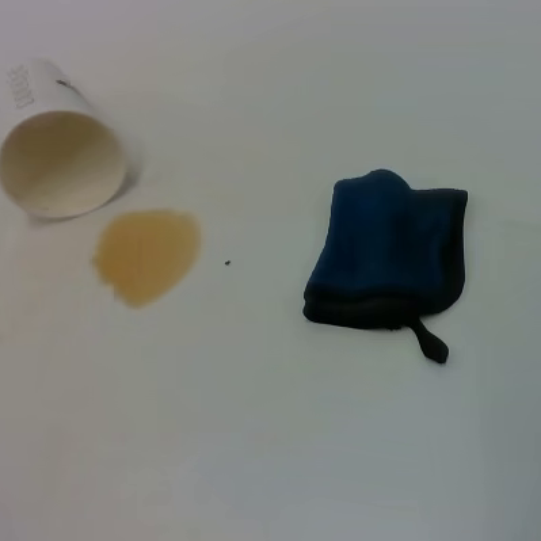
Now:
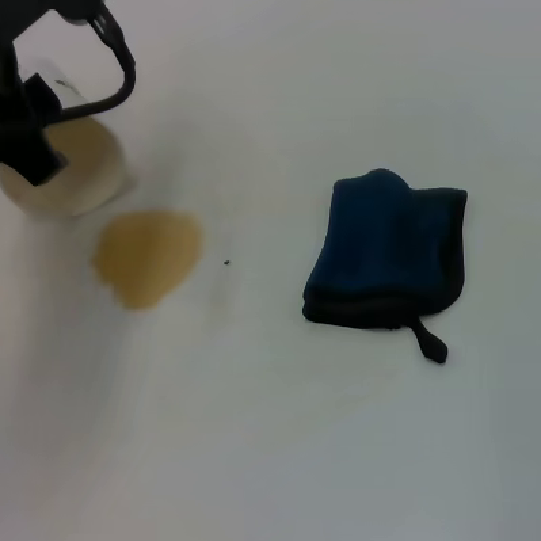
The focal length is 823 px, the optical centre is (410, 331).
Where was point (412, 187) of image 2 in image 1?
[413, 188]
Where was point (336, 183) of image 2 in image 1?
[337, 184]
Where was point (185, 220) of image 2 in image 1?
[185, 220]
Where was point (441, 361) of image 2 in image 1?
[442, 361]
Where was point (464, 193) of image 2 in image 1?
[465, 193]
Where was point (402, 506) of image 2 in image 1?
[402, 506]
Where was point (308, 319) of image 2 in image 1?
[308, 319]
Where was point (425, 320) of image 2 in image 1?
[425, 321]
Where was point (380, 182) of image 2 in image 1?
[380, 182]
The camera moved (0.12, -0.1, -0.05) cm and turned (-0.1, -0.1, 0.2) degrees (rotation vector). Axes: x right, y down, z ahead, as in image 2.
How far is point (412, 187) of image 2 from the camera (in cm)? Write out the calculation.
In image 1: (413, 188)
Lens distortion: small
Corrected for the turn = (413, 188) rotated by (0.1, 0.1, -0.2) degrees = (414, 187)
Parallax in x = 414 - 412 = 2 px, too small to triangulate
Depth ≈ 62.0 cm
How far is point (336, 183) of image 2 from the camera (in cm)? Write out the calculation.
In image 1: (337, 184)
Lens distortion: small
Corrected for the turn = (337, 184) rotated by (0.1, 0.1, -0.2) degrees = (338, 183)
Parallax in x = 338 - 336 = 2 px, too small to triangulate
Depth ≈ 60.8 cm
